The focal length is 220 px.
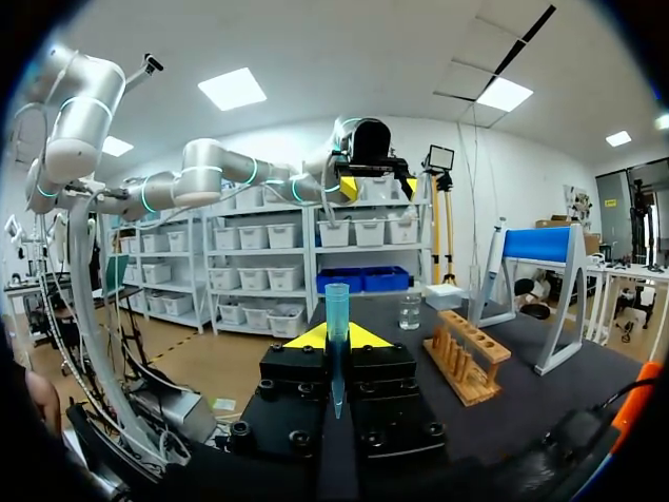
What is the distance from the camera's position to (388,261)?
2.553 m

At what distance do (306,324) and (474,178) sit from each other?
108.50 inches

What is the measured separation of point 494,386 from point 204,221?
8.567ft

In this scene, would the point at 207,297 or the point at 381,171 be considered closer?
the point at 381,171

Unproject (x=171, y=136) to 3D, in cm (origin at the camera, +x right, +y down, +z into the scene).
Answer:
(-243.5, -165.7, 229.6)

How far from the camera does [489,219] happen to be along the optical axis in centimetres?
242.5

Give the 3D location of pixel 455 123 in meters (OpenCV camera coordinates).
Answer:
(1.701, -1.777, 2.414)

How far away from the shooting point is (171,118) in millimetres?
1884

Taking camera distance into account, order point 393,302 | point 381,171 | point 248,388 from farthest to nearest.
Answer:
point 248,388 → point 393,302 → point 381,171

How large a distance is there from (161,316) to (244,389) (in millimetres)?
1972

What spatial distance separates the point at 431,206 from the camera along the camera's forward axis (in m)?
1.899

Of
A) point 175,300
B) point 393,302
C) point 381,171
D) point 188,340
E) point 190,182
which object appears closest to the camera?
point 381,171

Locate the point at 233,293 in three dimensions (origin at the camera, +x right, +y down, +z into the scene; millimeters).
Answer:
(-1063, 453, 2143)

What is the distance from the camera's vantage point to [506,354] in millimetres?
223

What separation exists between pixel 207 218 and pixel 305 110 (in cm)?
175.3

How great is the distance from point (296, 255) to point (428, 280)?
1543 millimetres

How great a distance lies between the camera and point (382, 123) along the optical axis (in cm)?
33.8

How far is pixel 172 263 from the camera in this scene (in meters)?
2.724

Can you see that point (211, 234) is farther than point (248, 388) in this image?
Yes

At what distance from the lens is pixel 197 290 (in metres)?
2.363

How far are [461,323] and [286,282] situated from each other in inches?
73.89

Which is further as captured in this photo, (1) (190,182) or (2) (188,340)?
(2) (188,340)

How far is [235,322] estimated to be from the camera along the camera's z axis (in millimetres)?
2218
